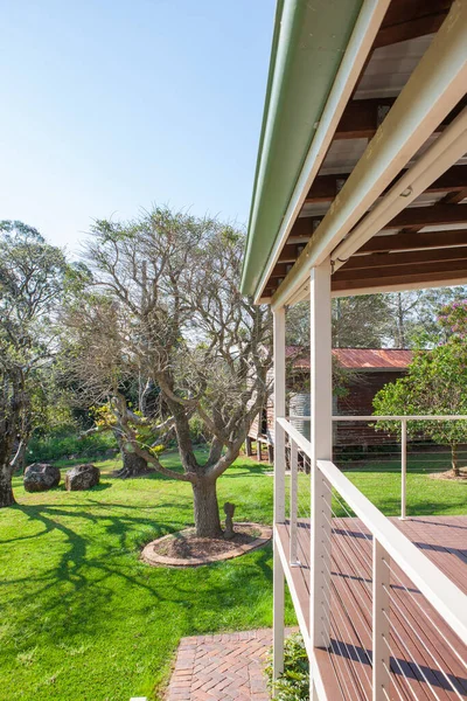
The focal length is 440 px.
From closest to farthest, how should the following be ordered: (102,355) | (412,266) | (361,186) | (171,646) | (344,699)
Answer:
(361,186)
(344,699)
(412,266)
(171,646)
(102,355)

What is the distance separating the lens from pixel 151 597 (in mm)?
7512

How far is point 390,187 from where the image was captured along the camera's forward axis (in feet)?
6.22

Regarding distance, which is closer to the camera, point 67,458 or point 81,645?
point 81,645

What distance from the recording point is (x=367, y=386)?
1544 cm

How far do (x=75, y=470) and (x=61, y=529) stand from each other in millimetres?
4302

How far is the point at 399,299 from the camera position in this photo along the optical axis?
27.8 metres

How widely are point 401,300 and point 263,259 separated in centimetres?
2685

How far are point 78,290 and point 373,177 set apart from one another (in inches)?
366

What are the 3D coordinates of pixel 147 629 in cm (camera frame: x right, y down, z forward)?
(-130, 423, 667)

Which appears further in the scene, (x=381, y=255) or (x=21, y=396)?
(x=21, y=396)

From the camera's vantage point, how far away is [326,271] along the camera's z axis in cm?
259

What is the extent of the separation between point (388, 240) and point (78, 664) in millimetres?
6659

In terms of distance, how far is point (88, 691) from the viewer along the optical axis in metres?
5.46

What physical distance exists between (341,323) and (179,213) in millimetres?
4609

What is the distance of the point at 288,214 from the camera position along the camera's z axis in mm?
2166

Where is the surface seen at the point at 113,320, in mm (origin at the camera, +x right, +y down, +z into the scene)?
(-2460, -612, 9016)

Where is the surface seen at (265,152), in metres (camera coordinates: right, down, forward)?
(0.12, -0.76, 1.69)

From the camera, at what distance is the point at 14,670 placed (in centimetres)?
597

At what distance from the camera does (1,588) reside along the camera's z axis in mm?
8266

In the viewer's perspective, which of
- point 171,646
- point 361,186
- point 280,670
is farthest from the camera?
point 171,646

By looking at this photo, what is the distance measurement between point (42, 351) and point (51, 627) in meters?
8.01

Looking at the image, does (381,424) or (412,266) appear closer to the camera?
(412,266)
